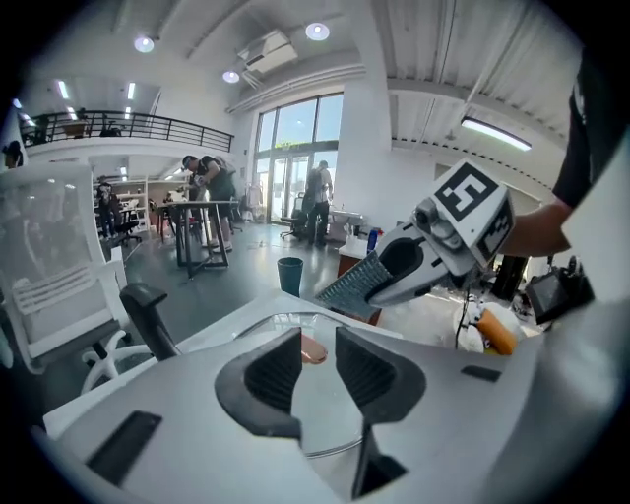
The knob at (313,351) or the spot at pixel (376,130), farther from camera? The spot at pixel (376,130) is the more distant one.
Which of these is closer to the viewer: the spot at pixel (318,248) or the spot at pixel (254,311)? The spot at pixel (254,311) is in front.
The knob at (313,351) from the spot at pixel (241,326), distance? ~0.21 metres
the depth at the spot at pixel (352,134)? That's 2.93 metres.
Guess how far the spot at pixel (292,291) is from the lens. Its depth is about 1.30 metres.
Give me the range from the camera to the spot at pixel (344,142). The depth is 3.07 metres.
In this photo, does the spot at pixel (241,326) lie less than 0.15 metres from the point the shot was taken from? No.
